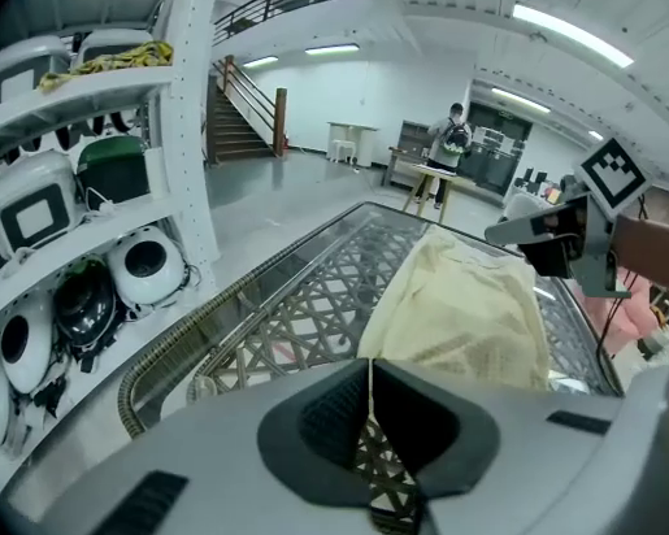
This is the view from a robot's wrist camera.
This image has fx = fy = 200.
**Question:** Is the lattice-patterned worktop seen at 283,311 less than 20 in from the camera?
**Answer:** yes

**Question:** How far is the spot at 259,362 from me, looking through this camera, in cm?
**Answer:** 17.6

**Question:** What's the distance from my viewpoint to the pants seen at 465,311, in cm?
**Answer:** 21.9

